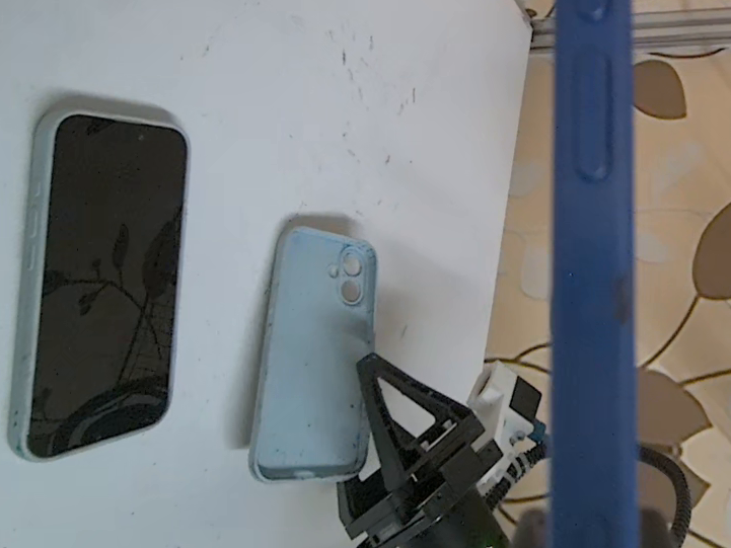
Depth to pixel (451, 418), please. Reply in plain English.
Pixel (451, 418) appears at a camera distance of 482 millimetres.
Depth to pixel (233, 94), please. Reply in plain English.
Pixel (233, 94) appears at a camera distance of 451 millimetres.
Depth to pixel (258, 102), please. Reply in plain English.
Pixel (258, 102) appears at a camera distance of 468 millimetres.
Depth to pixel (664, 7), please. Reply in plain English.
Pixel (664, 7) appears at a camera distance of 750 millimetres.
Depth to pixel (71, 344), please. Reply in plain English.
Pixel (71, 344) appears at a camera distance of 381 millimetres.
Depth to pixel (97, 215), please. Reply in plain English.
Pixel (97, 215) appears at a camera distance of 382 millimetres.
